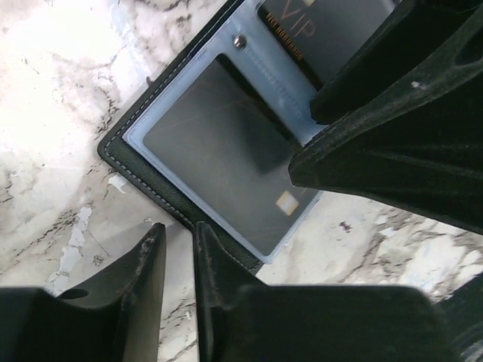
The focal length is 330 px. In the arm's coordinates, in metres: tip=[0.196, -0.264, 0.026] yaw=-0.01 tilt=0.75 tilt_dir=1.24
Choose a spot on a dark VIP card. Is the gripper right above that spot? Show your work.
Dark VIP card: pixel (322, 28)
Spot straight below the gripper: (176, 224)
Error right in the picture ≈ 0.067 m
Error up in the picture ≈ 0.090 m
Picture right, in the arm's axes = (cos(yaw), sin(yaw)) = (cos(-0.01), sin(-0.01)) = (1.000, -0.010)
Picture up, in the arm's axes = (-sin(yaw), cos(yaw)) = (0.010, 1.000)
Move = error right · picture right + error up · picture up = 0.067 · (1.000, -0.010) + 0.090 · (0.010, 1.000) = (0.068, 0.089) m
Target = tip + move = (0.196, -0.264) + (0.068, 0.089) = (0.264, -0.175) m
Distance to move = √(0.068² + 0.089²) = 0.112 m
Lined up (within 0.02 m)? 0.112 ≥ 0.02, so no
